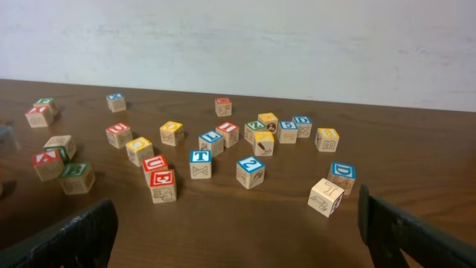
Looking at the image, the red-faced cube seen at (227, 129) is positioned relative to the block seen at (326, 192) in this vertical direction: up.
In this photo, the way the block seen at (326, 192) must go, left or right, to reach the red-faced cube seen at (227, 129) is left.
